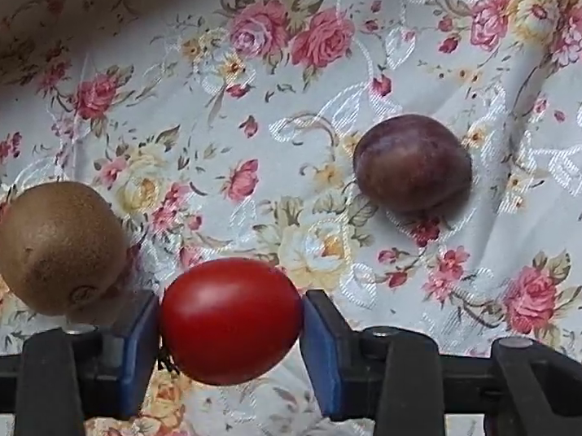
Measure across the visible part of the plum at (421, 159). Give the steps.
Real span ≈ 3.7 cm
Edge pixels: (376, 205), (450, 131)
Span in the image = √((450 - 376)² + (205 - 131)²) = 105 px
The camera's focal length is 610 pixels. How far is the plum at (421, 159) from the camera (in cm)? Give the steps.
Depth = focal length · real span / span in the image = 610 · 3.7 / 105 = 21.5 cm
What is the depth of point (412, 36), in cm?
24.4
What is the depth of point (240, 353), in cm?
12.3
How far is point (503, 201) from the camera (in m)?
0.21
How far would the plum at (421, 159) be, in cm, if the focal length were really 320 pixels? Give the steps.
Depth = focal length · real span / span in the image = 320 · 3.7 / 105 = 11.3 cm
